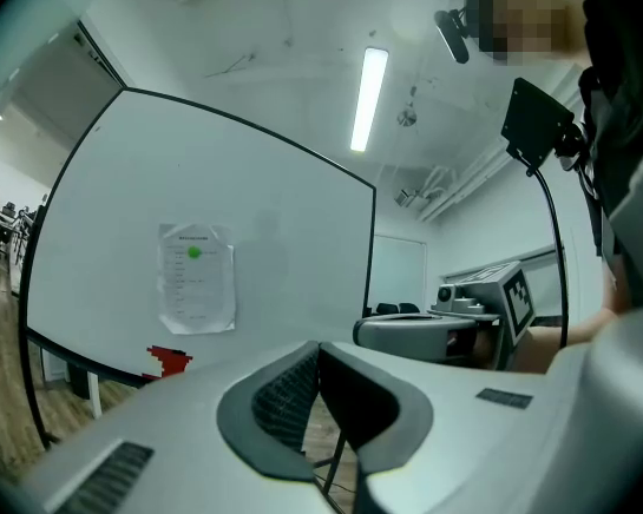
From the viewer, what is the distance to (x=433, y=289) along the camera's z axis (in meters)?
3.04

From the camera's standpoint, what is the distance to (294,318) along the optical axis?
0.54m

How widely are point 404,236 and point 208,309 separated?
3.37 meters

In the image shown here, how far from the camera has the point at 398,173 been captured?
2899 millimetres

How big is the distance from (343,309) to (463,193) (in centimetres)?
288.0

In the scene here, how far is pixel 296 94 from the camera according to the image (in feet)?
6.27

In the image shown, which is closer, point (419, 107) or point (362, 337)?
point (362, 337)

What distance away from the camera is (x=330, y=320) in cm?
60.2

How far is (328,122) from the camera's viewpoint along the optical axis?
2266mm

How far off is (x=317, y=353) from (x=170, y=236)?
0.49 meters

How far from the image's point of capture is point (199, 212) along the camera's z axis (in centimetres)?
42.8

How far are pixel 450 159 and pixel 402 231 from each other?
1.51 m

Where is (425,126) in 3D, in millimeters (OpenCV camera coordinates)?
(1481, -1841, 1977)

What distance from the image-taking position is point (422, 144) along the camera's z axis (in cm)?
224.7

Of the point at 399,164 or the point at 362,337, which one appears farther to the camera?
the point at 399,164

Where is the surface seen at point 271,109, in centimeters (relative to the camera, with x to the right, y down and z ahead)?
(-72.2, -219.2, 211.4)

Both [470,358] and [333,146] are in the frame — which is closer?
[470,358]

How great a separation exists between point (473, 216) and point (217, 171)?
350.6 cm

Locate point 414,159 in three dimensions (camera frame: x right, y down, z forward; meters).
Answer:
(1.546, -1.604, 2.534)

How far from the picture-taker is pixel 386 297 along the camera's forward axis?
286.5cm

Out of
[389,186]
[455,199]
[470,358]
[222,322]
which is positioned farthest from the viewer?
[389,186]

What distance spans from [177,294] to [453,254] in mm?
3723

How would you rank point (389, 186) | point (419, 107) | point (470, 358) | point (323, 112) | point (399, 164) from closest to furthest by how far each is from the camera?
point (470, 358), point (419, 107), point (323, 112), point (399, 164), point (389, 186)
